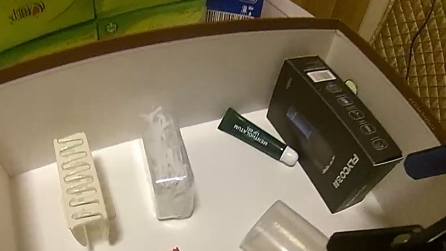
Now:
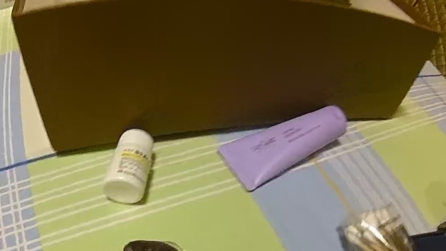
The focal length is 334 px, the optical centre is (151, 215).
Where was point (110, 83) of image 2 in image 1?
out of view
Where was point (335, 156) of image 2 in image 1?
out of view
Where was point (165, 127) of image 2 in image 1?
out of view
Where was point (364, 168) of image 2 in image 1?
out of view
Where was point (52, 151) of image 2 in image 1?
out of view
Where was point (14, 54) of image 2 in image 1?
out of view
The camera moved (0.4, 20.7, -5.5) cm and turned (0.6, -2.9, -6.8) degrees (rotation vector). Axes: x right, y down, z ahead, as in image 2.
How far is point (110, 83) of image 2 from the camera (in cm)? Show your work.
Same point in image 1: out of view, so can't triangulate
Estimated depth ≈ 19.7 cm
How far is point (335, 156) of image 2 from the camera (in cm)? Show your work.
Same point in image 1: out of view, so can't triangulate
Estimated depth ≈ 24.9 cm
